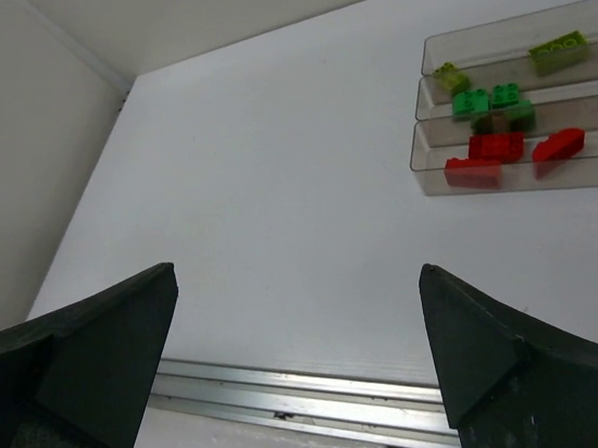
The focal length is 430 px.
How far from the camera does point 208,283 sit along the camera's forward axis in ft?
2.187

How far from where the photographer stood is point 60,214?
0.989 metres

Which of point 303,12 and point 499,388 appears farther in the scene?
point 303,12

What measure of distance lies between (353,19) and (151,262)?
23.06 inches

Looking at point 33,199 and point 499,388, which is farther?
point 33,199

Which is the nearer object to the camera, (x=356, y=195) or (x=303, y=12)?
(x=356, y=195)

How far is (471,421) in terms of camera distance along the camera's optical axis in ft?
0.332

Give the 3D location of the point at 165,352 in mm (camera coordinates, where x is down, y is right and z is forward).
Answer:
(192, -198, 643)

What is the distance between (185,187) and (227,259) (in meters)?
0.208

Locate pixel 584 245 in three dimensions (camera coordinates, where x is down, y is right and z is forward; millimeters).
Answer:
(22, 301, 437)

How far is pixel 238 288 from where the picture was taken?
0.632 m

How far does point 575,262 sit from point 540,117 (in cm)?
17.6

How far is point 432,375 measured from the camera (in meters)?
0.454

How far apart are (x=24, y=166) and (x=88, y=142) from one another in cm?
17.1

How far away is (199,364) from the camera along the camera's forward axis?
0.608m

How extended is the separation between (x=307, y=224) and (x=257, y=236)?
0.087 metres

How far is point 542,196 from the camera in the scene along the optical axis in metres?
0.481

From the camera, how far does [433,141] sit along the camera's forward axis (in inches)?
22.43

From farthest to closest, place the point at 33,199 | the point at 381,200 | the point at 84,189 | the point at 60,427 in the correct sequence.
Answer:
the point at 84,189 > the point at 33,199 > the point at 381,200 > the point at 60,427

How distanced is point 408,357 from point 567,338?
0.416 metres

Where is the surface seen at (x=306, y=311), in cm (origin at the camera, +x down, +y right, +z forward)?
(11.5, 1.0, 56.2)

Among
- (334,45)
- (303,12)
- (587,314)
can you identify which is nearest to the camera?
(587,314)

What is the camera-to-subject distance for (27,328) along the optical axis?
3.54 inches
